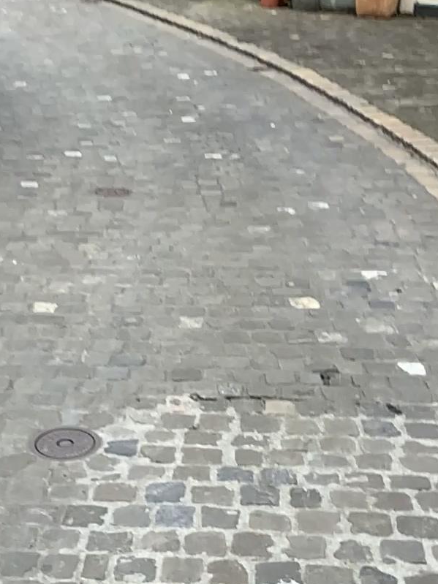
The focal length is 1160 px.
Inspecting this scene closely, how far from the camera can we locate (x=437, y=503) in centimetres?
283

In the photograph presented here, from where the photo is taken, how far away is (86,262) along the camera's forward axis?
4.45 meters

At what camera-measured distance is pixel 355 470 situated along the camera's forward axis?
9.76 ft

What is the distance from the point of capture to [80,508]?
9.10ft

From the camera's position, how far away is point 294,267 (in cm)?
443

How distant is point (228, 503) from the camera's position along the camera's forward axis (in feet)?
9.23

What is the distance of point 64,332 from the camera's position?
379 cm

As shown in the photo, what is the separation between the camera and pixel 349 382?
3484mm

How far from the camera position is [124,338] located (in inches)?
148
